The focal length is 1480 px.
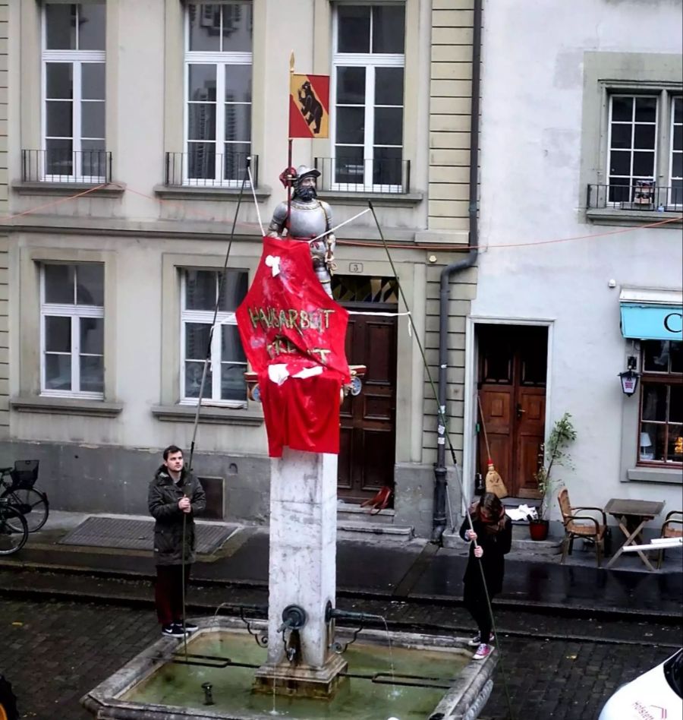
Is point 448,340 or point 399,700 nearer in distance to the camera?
point 399,700

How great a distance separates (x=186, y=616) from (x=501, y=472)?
5.42 metres

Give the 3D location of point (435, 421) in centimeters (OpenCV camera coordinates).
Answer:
(115, 74, 1795)

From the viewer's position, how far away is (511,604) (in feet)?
49.9

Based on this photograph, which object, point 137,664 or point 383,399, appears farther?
point 383,399

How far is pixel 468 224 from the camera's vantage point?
1766 cm

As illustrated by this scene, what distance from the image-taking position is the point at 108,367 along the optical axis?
61.8 feet

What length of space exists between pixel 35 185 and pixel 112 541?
15.1 feet

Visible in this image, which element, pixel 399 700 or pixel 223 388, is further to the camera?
pixel 223 388

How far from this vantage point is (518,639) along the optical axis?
14.3 meters

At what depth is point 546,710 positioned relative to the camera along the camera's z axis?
40.6 ft

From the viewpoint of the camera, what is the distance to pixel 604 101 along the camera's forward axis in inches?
679

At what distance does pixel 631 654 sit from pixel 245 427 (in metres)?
6.26

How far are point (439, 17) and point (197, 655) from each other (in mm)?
8818

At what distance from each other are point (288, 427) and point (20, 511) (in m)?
7.22

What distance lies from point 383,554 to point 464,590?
4106 millimetres

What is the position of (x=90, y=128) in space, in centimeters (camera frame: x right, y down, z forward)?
(-320, -295, 1888)

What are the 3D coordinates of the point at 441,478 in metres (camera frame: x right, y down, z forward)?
(1.20, 1.42, 17.78)

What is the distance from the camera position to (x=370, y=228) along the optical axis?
704 inches

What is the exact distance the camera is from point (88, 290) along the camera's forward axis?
19047mm

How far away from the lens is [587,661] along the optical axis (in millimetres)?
13727
